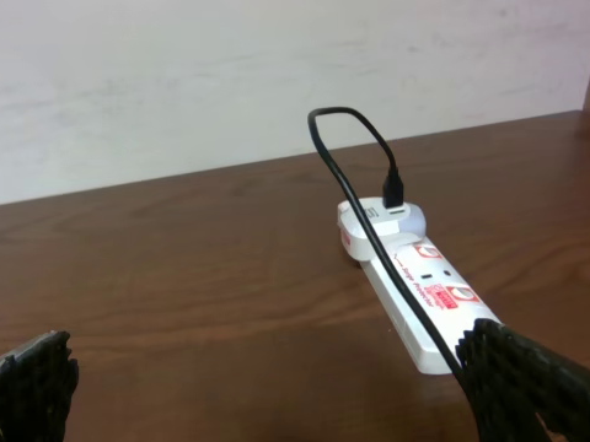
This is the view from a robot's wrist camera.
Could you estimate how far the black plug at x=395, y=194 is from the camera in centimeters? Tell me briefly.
Around 34.9 centimetres.
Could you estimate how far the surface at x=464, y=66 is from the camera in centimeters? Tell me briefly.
Around 60.8 centimetres.
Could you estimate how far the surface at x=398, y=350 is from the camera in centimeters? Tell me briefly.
Around 29.8 centimetres.
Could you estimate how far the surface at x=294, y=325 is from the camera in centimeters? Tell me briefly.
Around 32.5 centimetres.
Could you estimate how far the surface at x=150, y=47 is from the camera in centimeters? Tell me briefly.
Around 51.3 centimetres.
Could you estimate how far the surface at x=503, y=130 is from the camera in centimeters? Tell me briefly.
Around 62.7 centimetres.
